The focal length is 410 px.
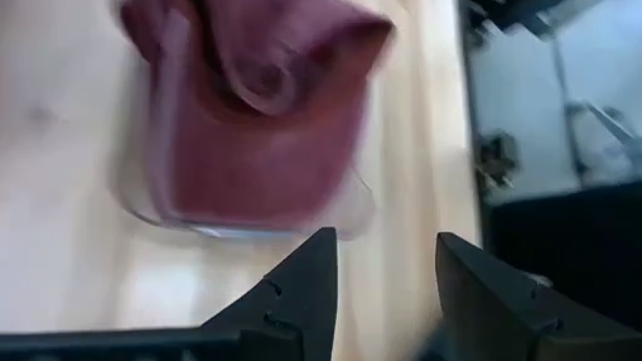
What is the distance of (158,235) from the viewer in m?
0.33

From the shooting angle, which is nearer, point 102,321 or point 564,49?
point 102,321

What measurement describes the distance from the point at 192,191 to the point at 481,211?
1.150ft

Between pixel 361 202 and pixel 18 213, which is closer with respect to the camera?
pixel 18 213

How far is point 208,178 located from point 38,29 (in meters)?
0.18

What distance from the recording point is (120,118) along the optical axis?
0.34 metres

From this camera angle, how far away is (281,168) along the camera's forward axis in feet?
1.08

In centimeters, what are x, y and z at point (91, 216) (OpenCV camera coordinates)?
(-16.8, 2.6, 31.3)

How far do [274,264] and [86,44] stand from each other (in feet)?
0.78

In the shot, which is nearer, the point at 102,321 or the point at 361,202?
the point at 102,321

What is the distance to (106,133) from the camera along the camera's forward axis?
33.5 centimetres

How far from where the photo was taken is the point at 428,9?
56.3 centimetres

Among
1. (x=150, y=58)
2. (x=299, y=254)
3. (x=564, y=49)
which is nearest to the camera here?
(x=299, y=254)

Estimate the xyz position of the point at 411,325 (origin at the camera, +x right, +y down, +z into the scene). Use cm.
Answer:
(9.1, 14.4, 40.2)

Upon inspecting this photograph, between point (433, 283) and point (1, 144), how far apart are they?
0.39 meters

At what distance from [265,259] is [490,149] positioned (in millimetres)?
309

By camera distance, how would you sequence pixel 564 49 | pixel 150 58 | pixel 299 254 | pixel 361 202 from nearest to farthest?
pixel 299 254 → pixel 150 58 → pixel 361 202 → pixel 564 49

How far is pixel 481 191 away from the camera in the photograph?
1.650 ft

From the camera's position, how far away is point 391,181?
44.7 cm

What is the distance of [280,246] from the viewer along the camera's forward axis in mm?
370

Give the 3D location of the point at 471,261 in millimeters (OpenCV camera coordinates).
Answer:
(31, 17, 83)

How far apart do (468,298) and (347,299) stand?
313 mm

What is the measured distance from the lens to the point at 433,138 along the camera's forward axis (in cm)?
49.5
